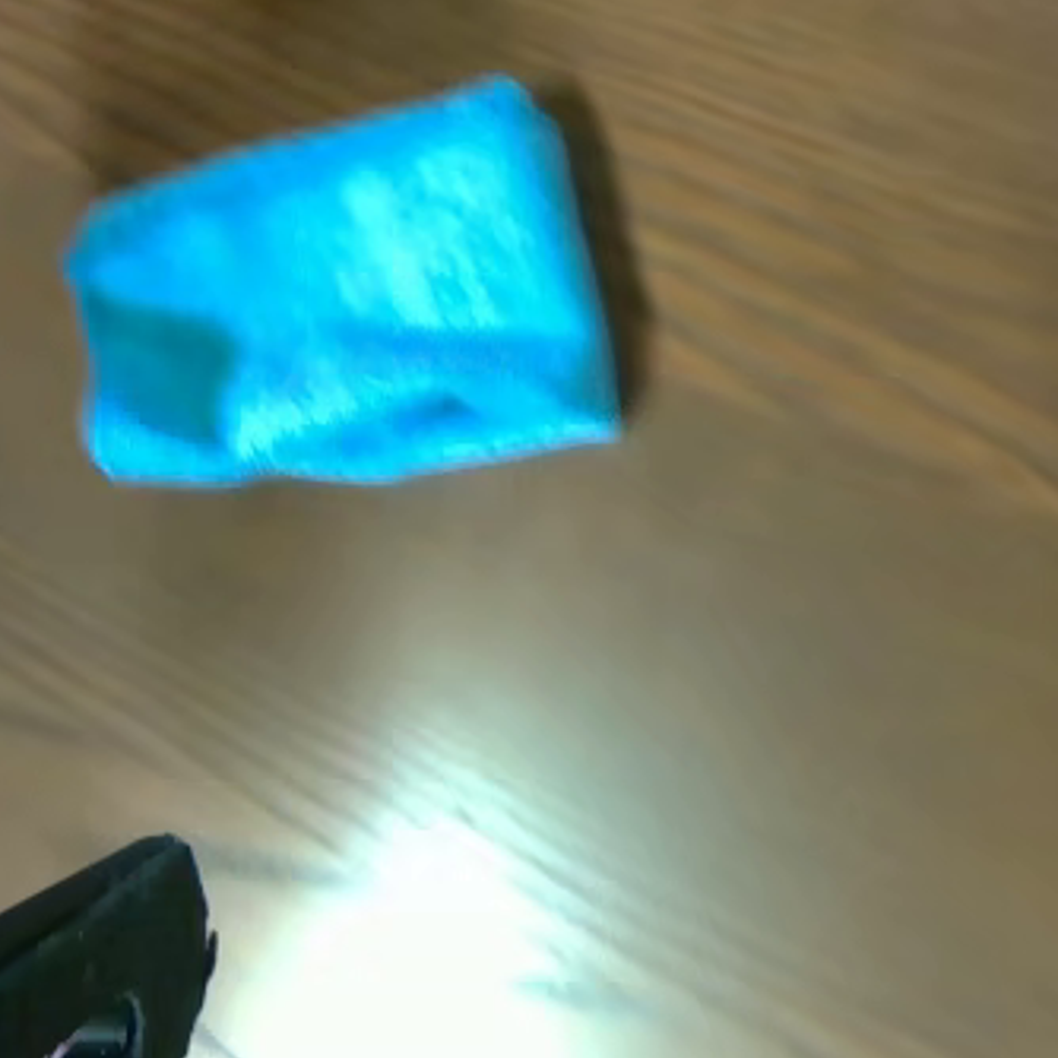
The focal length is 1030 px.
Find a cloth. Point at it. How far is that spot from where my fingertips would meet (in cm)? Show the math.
Where the fingertips would meet: at (685, 911), depth: about 9.5 cm
Cloth: at (334, 289), depth: about 29.9 cm
Forward = object depth - fingertip depth = 29.9 - 9.5 = 20.4 cm
Right of the fingertips: about -10.3 cm
Down from the fingertips: about -10.6 cm
Straight-line distance = sqrt(forward^2 + right^2 + down^2) = sqrt(20.4^2 + (-10.3)^2 + (-10.6)^2) = 25.2 cm
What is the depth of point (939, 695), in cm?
29.6
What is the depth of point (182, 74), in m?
0.367
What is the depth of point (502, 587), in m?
0.323
